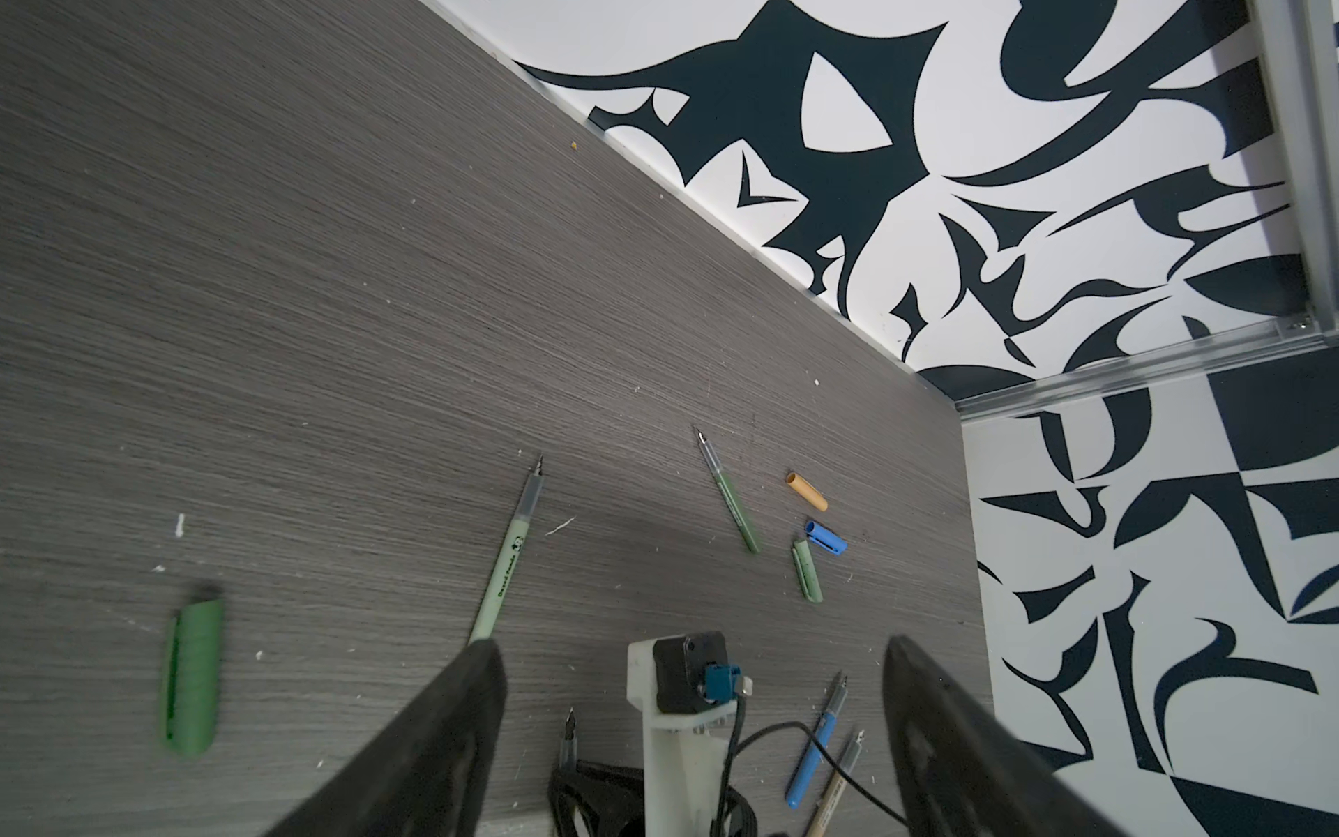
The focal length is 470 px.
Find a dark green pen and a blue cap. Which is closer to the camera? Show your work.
Dark green pen: pixel (708, 455), depth ≈ 42.5 cm
Blue cap: pixel (816, 530), depth ≈ 48.7 cm
Depths: 42.5 < 48.7
Closer: dark green pen
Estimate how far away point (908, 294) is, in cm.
63.8
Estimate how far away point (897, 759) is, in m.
0.09
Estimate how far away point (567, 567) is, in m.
0.33
